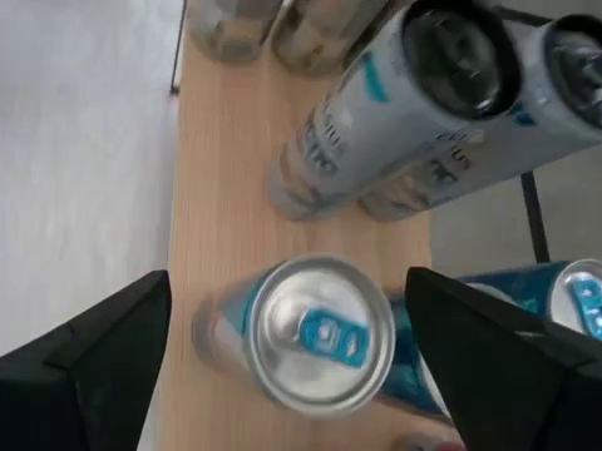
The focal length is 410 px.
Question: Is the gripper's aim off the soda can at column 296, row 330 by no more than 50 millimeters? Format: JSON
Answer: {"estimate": true}

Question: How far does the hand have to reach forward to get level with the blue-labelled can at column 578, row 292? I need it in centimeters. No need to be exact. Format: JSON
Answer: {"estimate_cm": 5}

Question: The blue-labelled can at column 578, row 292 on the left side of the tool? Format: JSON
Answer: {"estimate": false}

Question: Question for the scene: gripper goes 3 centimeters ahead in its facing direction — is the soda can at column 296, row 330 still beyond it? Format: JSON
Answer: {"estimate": false}

